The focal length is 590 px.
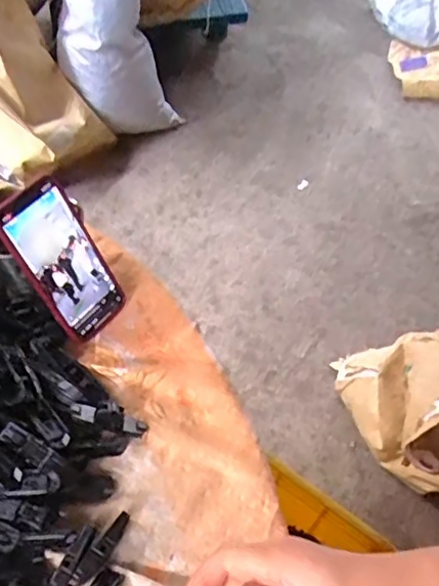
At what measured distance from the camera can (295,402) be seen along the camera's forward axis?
140.2 centimetres

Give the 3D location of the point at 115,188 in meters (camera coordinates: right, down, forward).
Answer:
(-0.288, -0.283, 1.620)

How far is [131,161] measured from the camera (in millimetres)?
1637

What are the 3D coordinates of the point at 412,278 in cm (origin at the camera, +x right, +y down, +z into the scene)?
(50.8, -3.3, 162.3)

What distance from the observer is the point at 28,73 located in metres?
1.407

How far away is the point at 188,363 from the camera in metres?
0.594

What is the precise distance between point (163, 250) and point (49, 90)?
47.6cm

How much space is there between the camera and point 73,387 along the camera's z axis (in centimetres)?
53.9

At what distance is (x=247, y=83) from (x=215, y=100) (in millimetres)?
103

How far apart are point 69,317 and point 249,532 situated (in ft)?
0.878

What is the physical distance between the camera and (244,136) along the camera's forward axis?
5.335 feet

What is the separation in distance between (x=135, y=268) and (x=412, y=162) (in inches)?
53.79

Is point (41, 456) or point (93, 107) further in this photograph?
point (93, 107)

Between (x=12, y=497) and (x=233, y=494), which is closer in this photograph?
(x=12, y=497)

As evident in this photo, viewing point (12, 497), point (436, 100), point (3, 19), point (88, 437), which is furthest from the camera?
point (436, 100)

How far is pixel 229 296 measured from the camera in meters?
1.503

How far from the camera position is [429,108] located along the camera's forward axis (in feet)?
6.142

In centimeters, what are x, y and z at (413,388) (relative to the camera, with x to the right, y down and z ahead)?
(31.1, 15.5, 96.7)

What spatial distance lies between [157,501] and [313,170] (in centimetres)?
130.6

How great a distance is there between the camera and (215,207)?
1632mm

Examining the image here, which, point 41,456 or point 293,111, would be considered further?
point 293,111

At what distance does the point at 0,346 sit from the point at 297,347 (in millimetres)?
1010

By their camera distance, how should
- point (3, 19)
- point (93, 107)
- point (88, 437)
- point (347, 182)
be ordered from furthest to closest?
point (347, 182)
point (93, 107)
point (3, 19)
point (88, 437)
